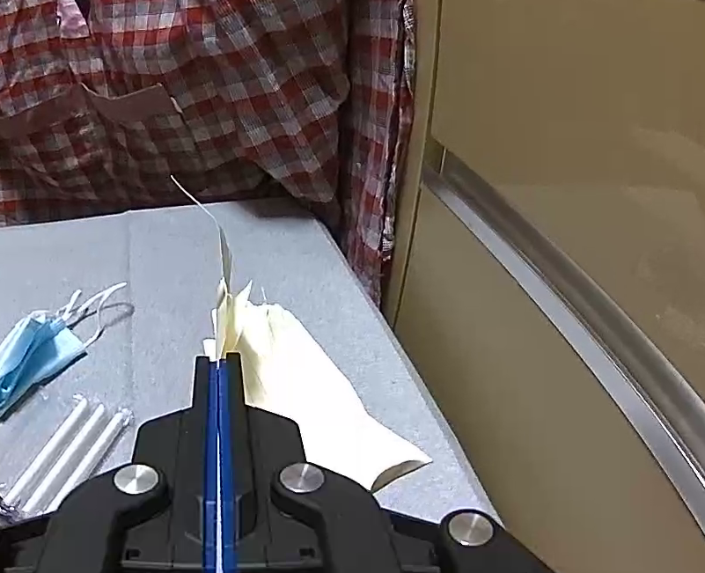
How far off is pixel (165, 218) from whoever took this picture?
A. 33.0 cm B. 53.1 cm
B
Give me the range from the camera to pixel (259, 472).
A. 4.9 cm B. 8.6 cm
B
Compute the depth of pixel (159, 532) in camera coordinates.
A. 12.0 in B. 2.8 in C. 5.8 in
B
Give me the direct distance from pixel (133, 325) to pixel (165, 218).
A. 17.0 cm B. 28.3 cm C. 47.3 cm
A
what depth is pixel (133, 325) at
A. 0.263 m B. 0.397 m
B
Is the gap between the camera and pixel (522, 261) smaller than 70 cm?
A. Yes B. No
A
